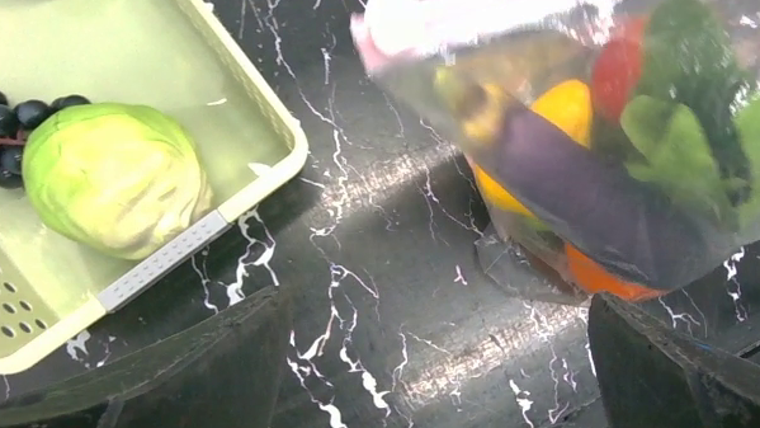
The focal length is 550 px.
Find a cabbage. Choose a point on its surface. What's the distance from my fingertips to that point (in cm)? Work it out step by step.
Where the fingertips would meet: pixel (436, 303), depth ~ 14.9 cm
Cabbage: pixel (116, 180), depth ~ 28.3 cm
Ahead = object depth - fingertip depth = 28.3 - 14.9 = 13.4 cm
Right of the fingertips ~ -16.9 cm
Down from the fingertips ~ -4.7 cm
Total distance = sqrt(ahead**2 + right**2 + down**2) = sqrt(13.4**2 + (-16.9)**2 + (-4.7)**2) = 22.1 cm
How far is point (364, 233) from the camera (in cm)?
40.1
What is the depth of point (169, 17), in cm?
38.5
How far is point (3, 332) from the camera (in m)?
0.305
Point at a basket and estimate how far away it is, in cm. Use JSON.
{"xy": [242, 201], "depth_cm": 30.8}
